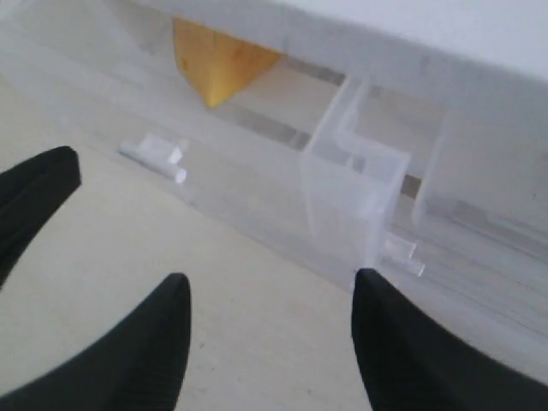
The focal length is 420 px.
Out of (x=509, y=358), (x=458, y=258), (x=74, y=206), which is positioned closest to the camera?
(x=458, y=258)

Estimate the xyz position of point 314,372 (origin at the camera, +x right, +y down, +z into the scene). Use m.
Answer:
(0.028, 0.124, 0.286)

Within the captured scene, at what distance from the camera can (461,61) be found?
9.1cm

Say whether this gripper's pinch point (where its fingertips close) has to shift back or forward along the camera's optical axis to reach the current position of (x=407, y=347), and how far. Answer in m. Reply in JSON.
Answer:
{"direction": "back", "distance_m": 0.041}

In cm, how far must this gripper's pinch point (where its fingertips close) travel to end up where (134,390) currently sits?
5.1

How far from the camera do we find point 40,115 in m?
0.439

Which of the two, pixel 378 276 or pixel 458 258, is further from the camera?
pixel 458 258

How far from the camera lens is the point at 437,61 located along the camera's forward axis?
0.306ft

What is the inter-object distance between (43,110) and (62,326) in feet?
0.766

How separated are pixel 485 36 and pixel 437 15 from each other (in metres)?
0.011

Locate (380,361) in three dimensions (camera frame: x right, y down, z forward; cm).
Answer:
(2.4, 3.8, 9.3)

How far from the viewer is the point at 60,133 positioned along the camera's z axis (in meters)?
0.423

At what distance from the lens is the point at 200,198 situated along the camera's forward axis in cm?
33.9

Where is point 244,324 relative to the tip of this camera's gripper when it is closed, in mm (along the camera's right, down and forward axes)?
(-20, 67, 187)

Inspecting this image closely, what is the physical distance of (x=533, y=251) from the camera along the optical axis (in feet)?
0.515

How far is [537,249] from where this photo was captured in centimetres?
15.5

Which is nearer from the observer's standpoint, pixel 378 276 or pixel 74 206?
pixel 378 276

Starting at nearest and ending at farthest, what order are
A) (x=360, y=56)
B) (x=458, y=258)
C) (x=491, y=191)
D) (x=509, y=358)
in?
(x=360, y=56) → (x=491, y=191) → (x=458, y=258) → (x=509, y=358)

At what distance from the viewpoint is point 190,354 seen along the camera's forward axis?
303 millimetres

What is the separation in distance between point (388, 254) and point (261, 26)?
0.136m

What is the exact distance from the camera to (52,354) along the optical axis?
318 millimetres

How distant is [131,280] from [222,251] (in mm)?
75

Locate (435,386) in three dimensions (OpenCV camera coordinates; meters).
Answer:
(0.025, 0.030, 0.065)

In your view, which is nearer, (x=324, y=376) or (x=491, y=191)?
(x=491, y=191)

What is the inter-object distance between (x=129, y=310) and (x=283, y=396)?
132 mm

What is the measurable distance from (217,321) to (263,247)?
0.065 m

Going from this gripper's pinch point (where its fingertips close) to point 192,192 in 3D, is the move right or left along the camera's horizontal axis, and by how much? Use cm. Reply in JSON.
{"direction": "left", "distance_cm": 6.3}
